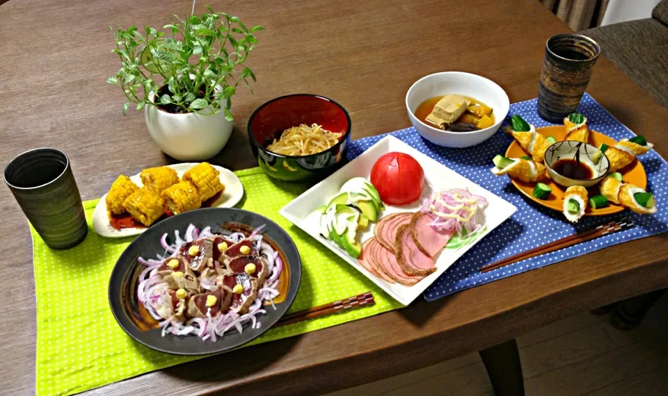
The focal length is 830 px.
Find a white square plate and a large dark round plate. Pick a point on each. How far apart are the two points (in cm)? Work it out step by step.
White square plate: pixel (431, 183), depth ≈ 118.3 cm
Large dark round plate: pixel (152, 248), depth ≈ 105.9 cm
Difference across the image ≈ 38.1 cm
Depth difference = 118.3 - 105.9 = 12.4 cm
Total distance = √(difference across the image² + depth difference²) = √(38.1² + 12.4²) = 40.1 cm
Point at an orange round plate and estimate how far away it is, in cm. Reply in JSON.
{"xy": [559, 190], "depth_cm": 115.6}
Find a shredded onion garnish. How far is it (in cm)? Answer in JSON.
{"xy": [208, 323], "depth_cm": 98.1}
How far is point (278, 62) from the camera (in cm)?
141.1
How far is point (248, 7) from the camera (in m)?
1.56
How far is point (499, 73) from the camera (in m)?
1.39
